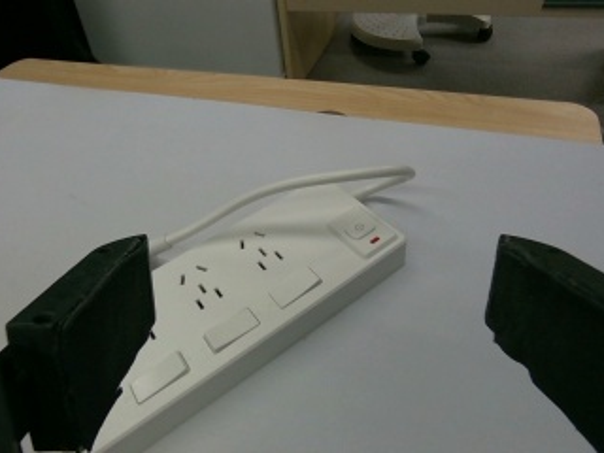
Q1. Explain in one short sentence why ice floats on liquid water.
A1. Ice floats because it is less dense than liquid water.

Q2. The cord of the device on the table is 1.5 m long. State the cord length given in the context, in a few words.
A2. 1.5 m

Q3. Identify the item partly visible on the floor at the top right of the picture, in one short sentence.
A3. It is the base of something on casters, probably a chair.

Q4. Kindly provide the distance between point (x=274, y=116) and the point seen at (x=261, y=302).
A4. Looks like 0.235 m.

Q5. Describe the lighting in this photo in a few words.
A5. Dim, soft indoor lighting

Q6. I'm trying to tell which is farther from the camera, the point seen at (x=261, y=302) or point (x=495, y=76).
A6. I'd go with point (x=495, y=76).

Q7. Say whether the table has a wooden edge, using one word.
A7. Yes

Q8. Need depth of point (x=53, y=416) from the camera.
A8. 0.062 m from the camera.

